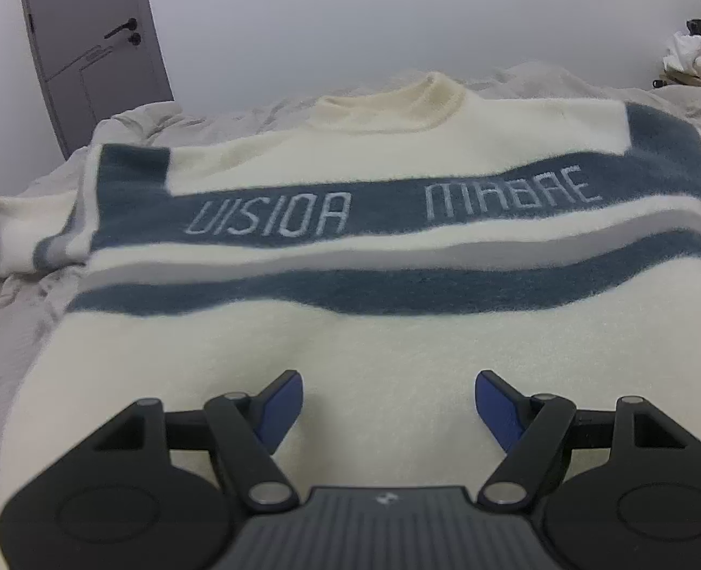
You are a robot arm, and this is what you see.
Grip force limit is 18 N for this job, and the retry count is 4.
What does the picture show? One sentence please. A cream sweater with blue-grey and grey stripes is spread out on rumpled fabric in front of an open black gripper, with a white wall and a grey door behind.
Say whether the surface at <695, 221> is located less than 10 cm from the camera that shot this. no
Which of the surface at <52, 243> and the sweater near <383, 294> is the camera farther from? the surface at <52, 243>
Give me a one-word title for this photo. Knitwear
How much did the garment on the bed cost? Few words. Can't tell its price from a photo.
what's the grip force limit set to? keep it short 18 N
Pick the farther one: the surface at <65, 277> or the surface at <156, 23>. the surface at <156, 23>
